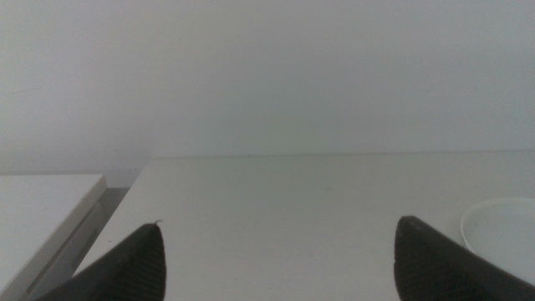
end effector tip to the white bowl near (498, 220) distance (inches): 17
